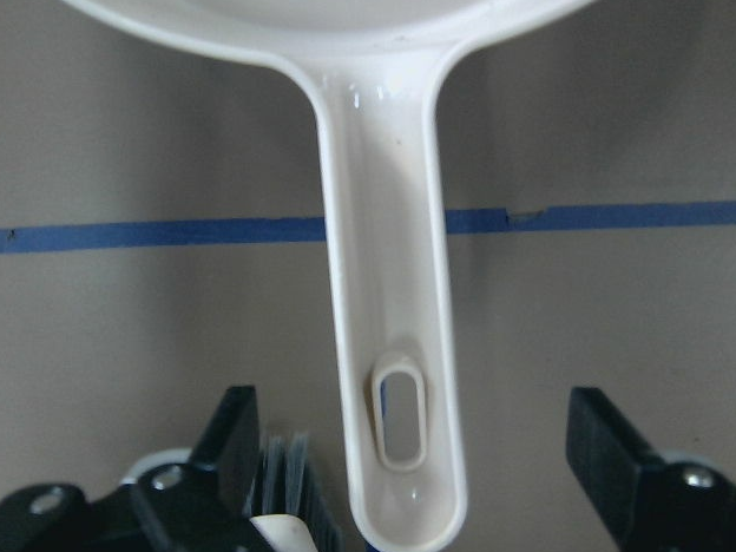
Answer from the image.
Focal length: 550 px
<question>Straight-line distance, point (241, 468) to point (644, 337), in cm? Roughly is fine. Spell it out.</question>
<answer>Eighteen centimetres</answer>
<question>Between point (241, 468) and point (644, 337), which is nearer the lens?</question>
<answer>Point (241, 468)</answer>
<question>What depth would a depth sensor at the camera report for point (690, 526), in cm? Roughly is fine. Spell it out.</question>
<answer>Nine centimetres</answer>
